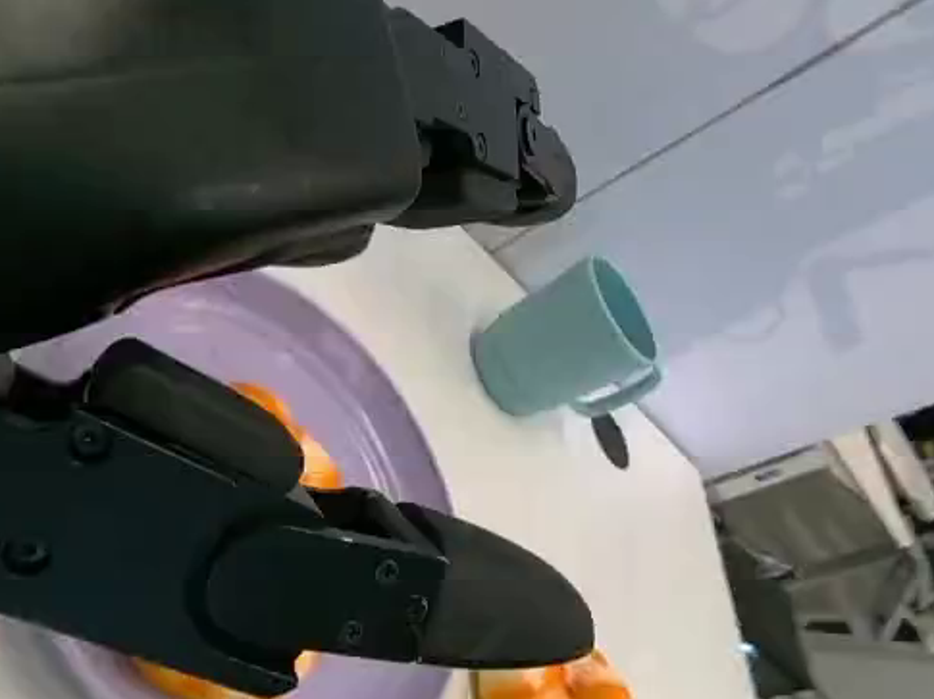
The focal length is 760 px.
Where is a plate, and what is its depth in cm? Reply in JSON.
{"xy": [243, 328], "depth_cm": 32.1}
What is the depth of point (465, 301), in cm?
53.0
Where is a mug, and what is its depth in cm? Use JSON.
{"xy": [578, 337], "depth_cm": 45.2}
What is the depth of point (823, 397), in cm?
67.6
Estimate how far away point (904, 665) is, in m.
1.599
